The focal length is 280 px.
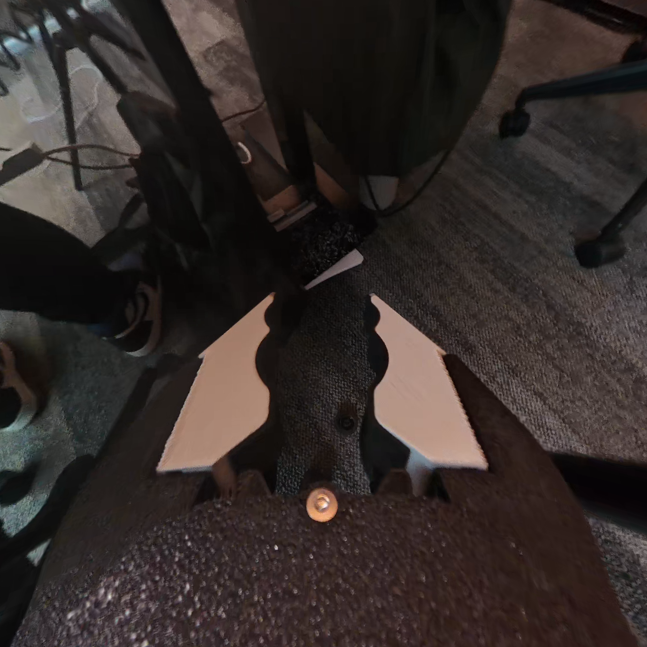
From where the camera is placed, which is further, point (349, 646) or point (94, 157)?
point (94, 157)

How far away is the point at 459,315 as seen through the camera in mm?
588

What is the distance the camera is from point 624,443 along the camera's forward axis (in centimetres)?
47.4

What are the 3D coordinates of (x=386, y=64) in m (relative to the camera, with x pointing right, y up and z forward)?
(0.061, 0.247, 0.266)

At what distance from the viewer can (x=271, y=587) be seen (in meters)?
0.042

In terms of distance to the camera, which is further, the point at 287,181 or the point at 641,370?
the point at 287,181

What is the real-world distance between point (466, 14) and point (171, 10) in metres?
1.742

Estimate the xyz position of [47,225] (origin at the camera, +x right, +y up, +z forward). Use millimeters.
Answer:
(-473, 168, 486)

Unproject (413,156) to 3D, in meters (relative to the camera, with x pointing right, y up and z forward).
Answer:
(0.106, 0.196, 0.327)

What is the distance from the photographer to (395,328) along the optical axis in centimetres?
10.7

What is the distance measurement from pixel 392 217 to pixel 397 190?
0.254ft

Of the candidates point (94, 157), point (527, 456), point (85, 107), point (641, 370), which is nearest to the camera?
point (527, 456)

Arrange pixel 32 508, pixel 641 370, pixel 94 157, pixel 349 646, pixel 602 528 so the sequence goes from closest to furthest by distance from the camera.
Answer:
pixel 349 646, pixel 602 528, pixel 641 370, pixel 32 508, pixel 94 157

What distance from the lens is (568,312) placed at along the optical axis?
1.831 ft

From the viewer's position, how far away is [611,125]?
0.687 metres

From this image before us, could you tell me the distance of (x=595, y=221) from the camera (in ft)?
2.005

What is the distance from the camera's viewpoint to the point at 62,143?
3.338 ft

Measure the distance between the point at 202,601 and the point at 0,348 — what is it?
100.7 centimetres

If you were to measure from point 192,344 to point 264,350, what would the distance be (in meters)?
0.629

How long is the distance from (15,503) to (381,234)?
98.6 centimetres

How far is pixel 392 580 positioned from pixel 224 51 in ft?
5.074

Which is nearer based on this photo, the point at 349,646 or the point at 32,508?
the point at 349,646

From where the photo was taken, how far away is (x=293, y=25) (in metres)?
0.305
